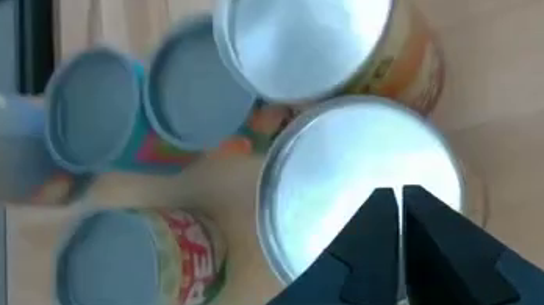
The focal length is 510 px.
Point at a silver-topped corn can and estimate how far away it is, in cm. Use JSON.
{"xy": [210, 116], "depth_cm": 23.1}
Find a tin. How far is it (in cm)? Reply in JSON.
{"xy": [141, 258], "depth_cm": 23.2}
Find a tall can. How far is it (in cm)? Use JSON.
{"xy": [324, 36], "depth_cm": 17.0}
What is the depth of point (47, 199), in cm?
29.7
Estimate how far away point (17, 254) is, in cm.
32.7
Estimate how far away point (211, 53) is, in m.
0.24
